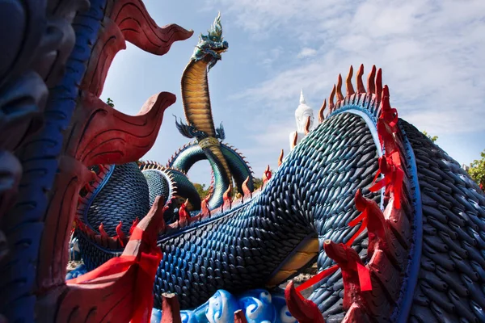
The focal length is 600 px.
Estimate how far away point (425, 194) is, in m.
3.999
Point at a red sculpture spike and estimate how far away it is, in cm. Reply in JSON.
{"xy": [374, 225], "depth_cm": 343.4}
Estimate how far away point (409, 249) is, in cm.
361.6
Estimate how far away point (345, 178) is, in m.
4.899
